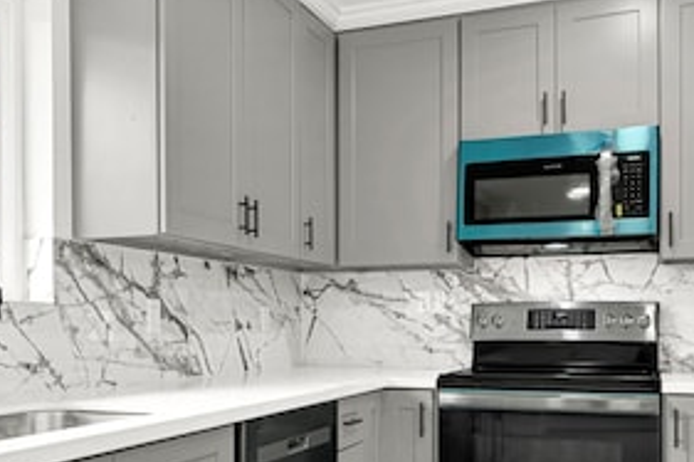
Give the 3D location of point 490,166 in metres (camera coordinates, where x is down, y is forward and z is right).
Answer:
(-0.25, 3.23, 0.58)

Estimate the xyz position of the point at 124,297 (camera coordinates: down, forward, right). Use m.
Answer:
(0.23, 2.61, -0.73)

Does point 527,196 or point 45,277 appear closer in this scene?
point 45,277

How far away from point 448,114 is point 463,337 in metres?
0.98

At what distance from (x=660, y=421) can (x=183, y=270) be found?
1779 millimetres

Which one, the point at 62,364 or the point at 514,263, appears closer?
the point at 62,364

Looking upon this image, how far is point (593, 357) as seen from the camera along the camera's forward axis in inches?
127

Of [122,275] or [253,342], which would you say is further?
[253,342]

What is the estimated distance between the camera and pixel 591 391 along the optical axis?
8.83 feet

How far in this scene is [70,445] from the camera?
4.49 feet

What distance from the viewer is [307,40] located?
10.9 feet

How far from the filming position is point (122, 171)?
92.0 inches

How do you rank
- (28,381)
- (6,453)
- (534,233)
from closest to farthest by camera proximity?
1. (6,453)
2. (28,381)
3. (534,233)

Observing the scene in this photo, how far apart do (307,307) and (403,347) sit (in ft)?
1.78

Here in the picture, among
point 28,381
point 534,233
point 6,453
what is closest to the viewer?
point 6,453

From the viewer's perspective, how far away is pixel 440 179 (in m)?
3.39

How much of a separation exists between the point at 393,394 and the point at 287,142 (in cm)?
105

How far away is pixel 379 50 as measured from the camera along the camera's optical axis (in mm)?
3558

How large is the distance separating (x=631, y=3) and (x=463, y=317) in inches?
56.6

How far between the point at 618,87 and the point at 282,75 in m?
1.29

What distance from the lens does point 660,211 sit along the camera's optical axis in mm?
3016

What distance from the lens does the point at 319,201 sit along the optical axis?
3.38 m

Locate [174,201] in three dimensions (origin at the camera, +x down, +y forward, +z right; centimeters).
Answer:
(-8, 234, -50)
